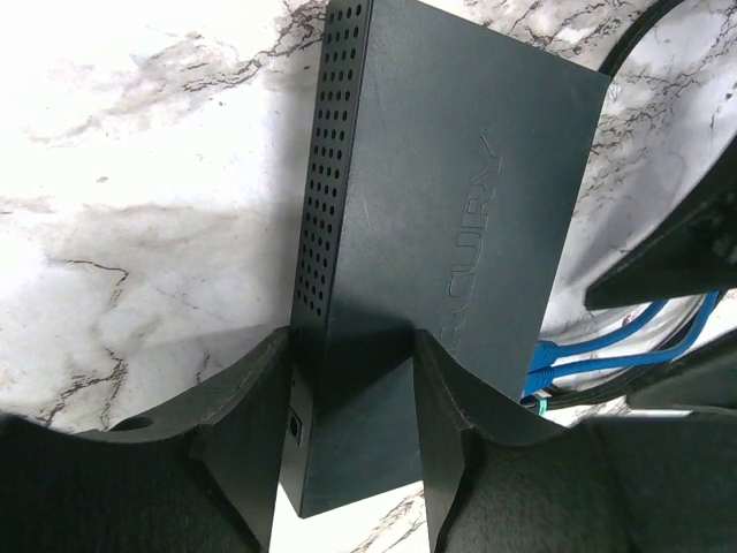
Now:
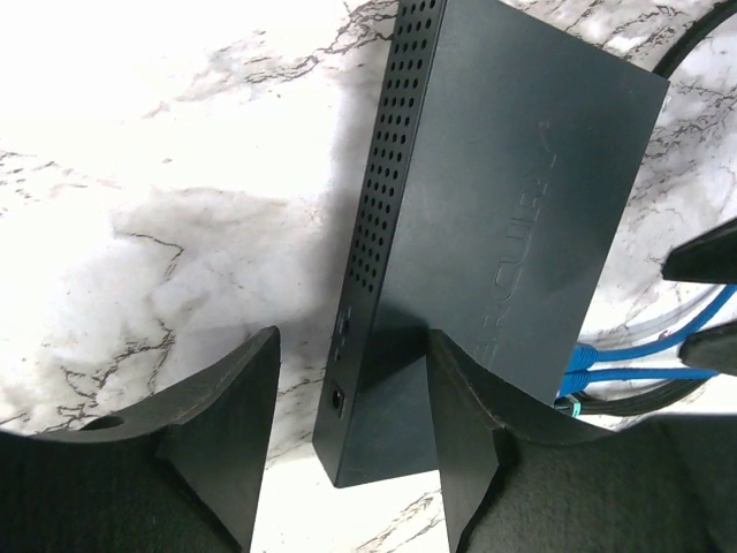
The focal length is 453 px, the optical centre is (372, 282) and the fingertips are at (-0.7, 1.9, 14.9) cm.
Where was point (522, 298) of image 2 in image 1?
[478, 305]
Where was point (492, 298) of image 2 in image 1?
[447, 308]
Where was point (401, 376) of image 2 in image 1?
[361, 393]
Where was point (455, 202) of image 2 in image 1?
[399, 216]
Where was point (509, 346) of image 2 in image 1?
[468, 354]
